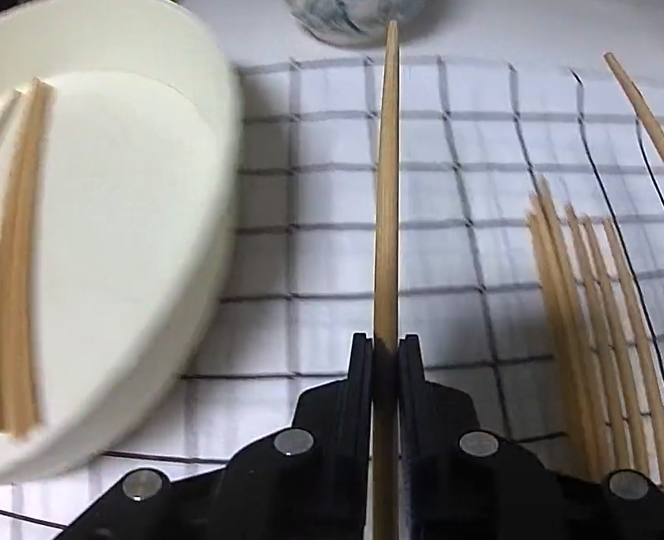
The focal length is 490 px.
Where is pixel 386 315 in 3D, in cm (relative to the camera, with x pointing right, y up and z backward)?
(1.5, -1.2, -13.1)

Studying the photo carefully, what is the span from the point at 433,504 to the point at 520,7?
1.406 ft

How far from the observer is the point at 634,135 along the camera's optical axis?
0.913 ft

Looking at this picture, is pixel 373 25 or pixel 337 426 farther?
pixel 373 25

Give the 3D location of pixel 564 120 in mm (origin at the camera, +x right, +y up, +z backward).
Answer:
(152, 97, -282)

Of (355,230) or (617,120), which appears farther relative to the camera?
(617,120)

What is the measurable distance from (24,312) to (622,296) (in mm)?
306

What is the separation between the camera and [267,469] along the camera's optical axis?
0.074 m

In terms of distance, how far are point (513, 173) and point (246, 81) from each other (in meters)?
0.177

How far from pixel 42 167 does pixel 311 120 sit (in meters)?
0.167

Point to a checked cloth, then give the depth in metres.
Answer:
(465, 171), 0.268 metres

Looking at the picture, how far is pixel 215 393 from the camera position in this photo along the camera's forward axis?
21.2cm

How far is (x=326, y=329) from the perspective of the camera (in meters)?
0.226

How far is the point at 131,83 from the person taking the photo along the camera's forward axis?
275 millimetres

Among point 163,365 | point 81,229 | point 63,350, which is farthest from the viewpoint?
point 81,229

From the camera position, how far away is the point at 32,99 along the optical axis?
26.8 cm

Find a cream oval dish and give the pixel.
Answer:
(196,298)

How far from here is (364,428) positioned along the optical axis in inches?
3.45

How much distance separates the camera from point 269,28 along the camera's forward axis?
343 millimetres
